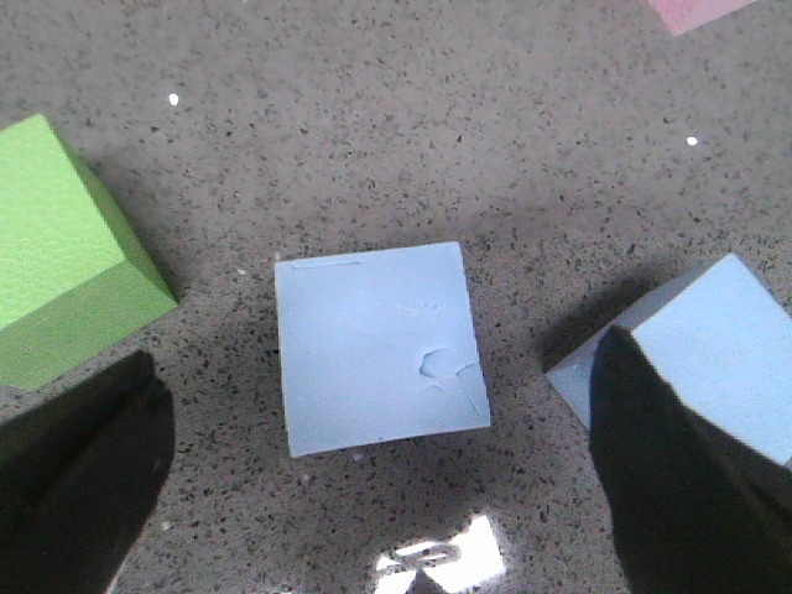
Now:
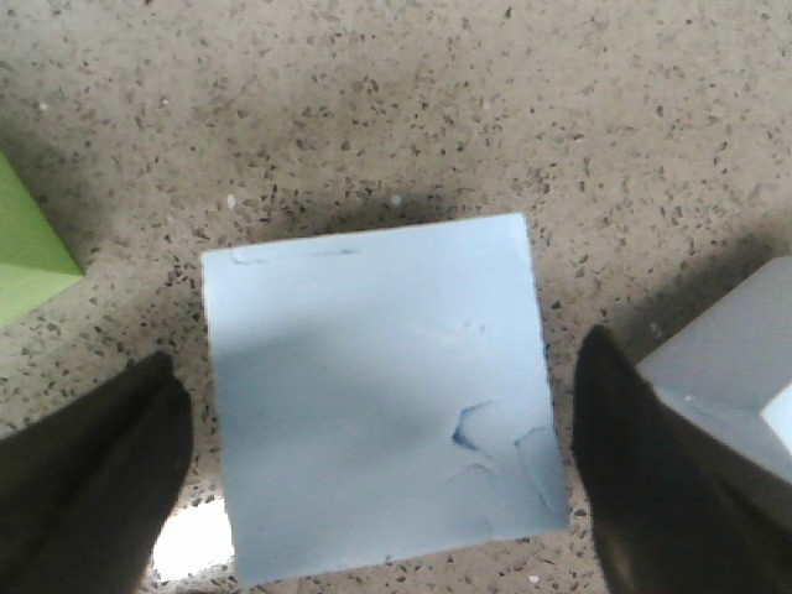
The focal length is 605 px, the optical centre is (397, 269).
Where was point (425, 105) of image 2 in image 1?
[406, 195]
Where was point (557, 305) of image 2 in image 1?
[498, 324]
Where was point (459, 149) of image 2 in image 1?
[429, 222]
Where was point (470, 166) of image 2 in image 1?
[437, 233]
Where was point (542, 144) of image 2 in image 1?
[484, 219]
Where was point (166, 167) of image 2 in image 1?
[236, 235]
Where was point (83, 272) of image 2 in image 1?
[178, 302]
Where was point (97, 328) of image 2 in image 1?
[185, 339]
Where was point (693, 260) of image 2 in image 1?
[591, 294]
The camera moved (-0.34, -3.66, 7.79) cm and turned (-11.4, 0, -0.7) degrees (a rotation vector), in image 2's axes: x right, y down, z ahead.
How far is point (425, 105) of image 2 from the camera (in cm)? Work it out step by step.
Match in image 1: (406, 195)
Lens distortion: small
Without the rotation = (406, 195) rotated by (11.4, 0, 0.7) degrees = (408, 68)
Shift in y = 68 - 105 = -37 px
Pixels from centre = 68 - 269 = -201 px
Depth = (focal length * move down - pixels from centre * move ahead) / shift = (605 * (-3.66) - (-201) * 7.79) / (-37) = (-2214.3 - (-1565.79)) / (-37) = -648.51 / (-37) = 17.5 cm
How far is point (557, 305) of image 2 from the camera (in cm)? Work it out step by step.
Match in image 1: (498, 324)
Lens distortion: small
Without the rotation = (498, 324) rotated by (11.4, 0, 0.7) degrees = (498, 204)
Shift in y = 204 - 305 = -101 px
Pixels from centre = 204 - 269 = -65 px
Depth = (focal length * move down - pixels from centre * move ahead) / shift = (605 * (-3.66) - (-65) * 7.79) / (-101) = (-2214.3 - (-506.35)) / (-101) = -1707.95 / (-101) = 16.9 cm
